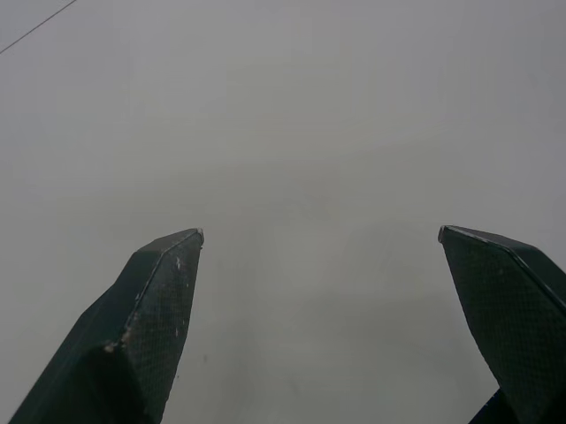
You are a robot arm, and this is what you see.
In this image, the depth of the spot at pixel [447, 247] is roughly 9.9 cm.
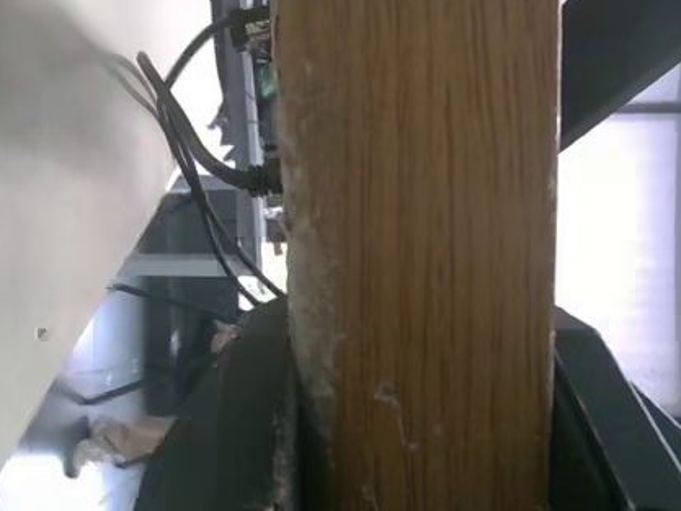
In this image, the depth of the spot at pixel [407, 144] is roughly 6.2 cm.
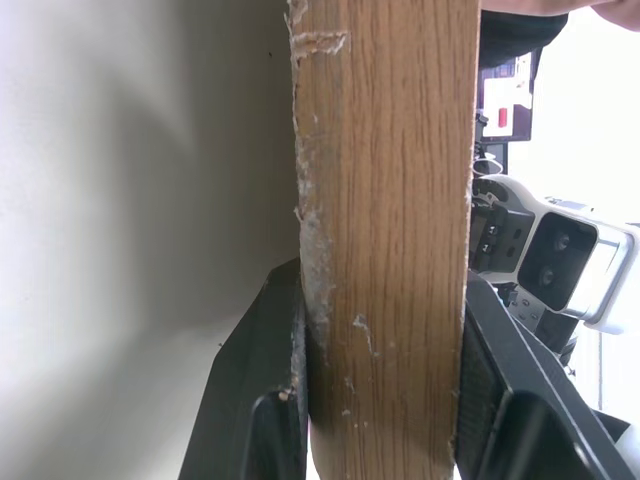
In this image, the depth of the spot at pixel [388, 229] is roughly 6.0 cm.
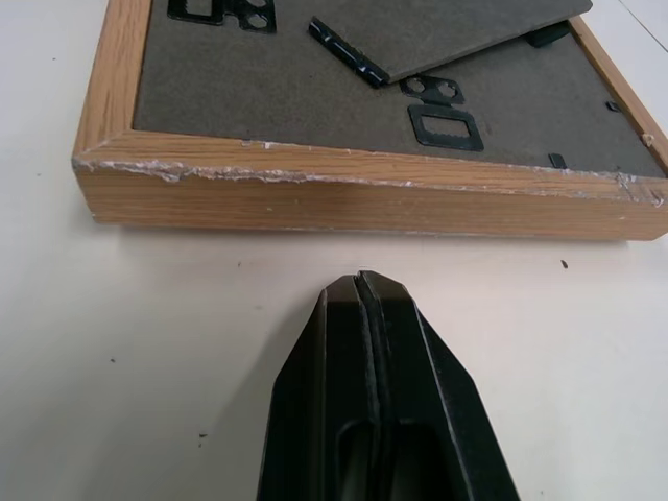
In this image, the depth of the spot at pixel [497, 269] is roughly 12.3 cm.
